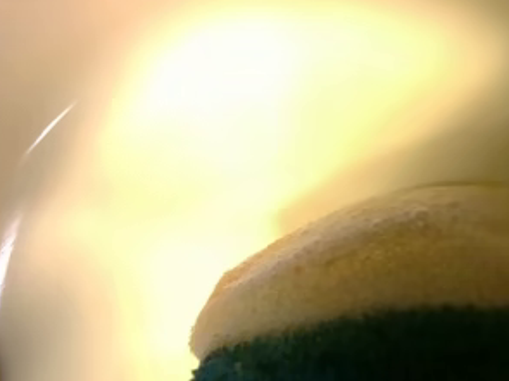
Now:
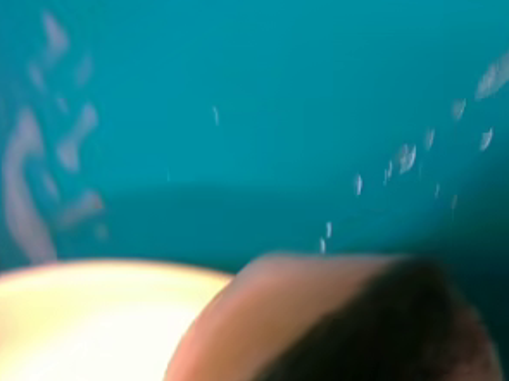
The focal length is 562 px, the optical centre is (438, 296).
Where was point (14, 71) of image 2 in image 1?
out of view
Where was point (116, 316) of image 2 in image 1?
out of view
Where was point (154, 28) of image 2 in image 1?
out of view
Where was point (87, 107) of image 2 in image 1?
out of view
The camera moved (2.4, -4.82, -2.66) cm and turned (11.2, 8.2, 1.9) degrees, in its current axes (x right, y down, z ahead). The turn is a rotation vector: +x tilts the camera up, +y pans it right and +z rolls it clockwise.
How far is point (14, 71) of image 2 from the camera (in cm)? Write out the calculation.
Same point in image 1: out of view, so can't triangulate
Depth ~ 12.4 cm
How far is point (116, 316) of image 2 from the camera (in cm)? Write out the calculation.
Same point in image 1: out of view, so can't triangulate
Depth ~ 12.1 cm
